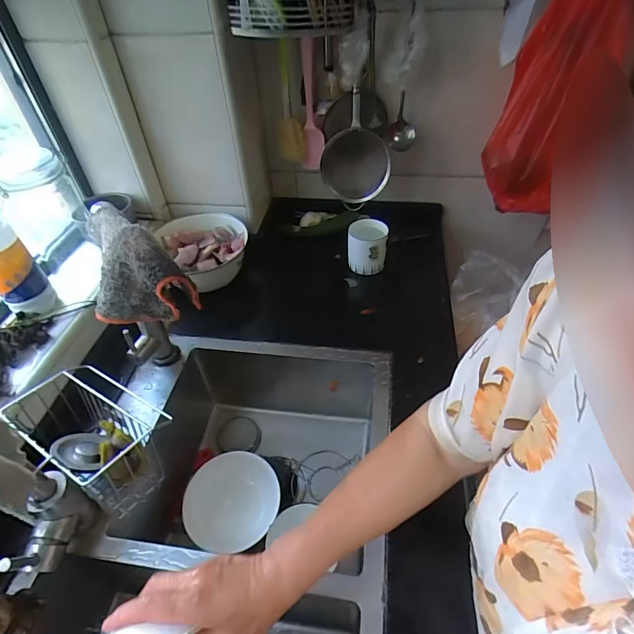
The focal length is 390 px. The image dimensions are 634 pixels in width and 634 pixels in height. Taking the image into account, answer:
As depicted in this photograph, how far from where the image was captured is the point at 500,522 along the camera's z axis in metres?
0.305

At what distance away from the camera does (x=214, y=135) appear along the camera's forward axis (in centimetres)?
106.0

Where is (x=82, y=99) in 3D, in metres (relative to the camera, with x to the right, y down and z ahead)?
(-0.423, -0.391, 0.712)

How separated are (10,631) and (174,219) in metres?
0.770

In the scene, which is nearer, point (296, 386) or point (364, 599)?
point (364, 599)

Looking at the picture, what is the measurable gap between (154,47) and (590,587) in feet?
3.066

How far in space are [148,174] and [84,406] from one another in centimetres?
48.6

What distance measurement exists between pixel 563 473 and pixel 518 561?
0.083 meters

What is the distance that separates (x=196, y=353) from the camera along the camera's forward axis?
0.703 meters

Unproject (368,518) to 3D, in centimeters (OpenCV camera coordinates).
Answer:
(5.0, 19.7, 38.5)

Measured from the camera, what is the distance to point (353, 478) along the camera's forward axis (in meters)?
0.399

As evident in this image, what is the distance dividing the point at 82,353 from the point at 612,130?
931mm

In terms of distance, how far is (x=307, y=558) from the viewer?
367 mm

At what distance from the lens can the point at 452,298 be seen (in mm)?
783

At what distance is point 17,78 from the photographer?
0.667 meters

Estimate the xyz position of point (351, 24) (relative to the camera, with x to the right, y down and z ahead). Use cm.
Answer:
(5.4, -45.6, 61.4)

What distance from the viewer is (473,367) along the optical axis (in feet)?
1.204

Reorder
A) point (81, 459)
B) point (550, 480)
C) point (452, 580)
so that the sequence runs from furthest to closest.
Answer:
point (81, 459) → point (452, 580) → point (550, 480)

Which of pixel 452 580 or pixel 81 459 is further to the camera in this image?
pixel 81 459

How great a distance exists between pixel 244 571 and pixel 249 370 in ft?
1.272

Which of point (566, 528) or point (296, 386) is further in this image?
point (296, 386)

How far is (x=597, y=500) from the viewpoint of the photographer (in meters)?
0.238

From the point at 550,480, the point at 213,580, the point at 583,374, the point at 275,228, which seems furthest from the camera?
the point at 275,228
